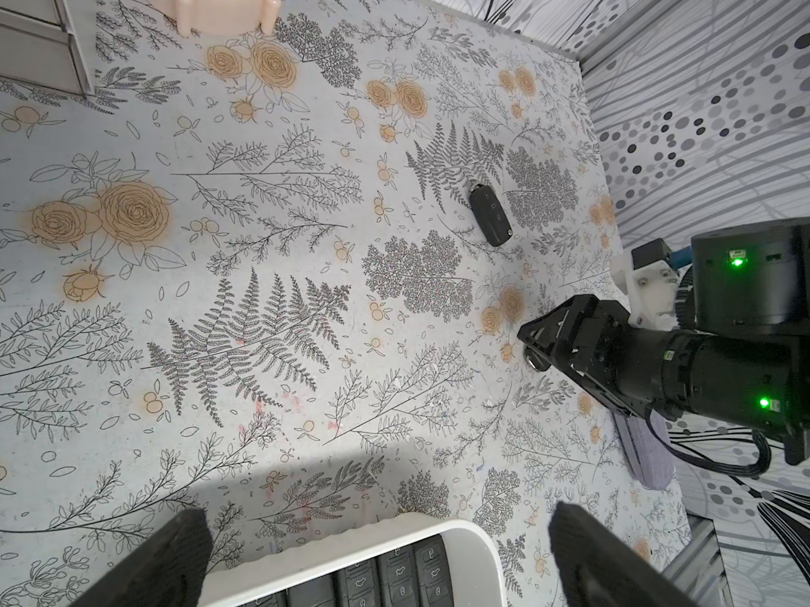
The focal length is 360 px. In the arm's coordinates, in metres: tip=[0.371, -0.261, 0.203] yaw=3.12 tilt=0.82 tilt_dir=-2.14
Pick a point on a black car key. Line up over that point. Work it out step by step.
Black car key: at (355, 580)
Going straight down, the gripper lands at: (244, 444)
Gap right in the image ≈ 0.082 m
Gap up in the image ≈ -0.092 m
Image right, in the arm's axes = (cos(yaw), sin(yaw)) = (cos(3.12), sin(3.12)) = (-1.000, 0.022)
Image up, in the arm's axes = (-sin(yaw), cos(yaw)) = (-0.022, -1.000)
Move = gap right · image right + gap up · image up = 0.082 · (-1.000, 0.022) + (-0.092) · (-0.022, -1.000) = (-0.080, 0.094) m
Target = tip + move = (0.371, -0.261) + (-0.080, 0.094) = (0.291, -0.167) m
Distance to move = √((-0.080)² + 0.094²) = 0.123 m
Lined up before the move (within 0.02 m)? 0.123 ≥ 0.02, so no
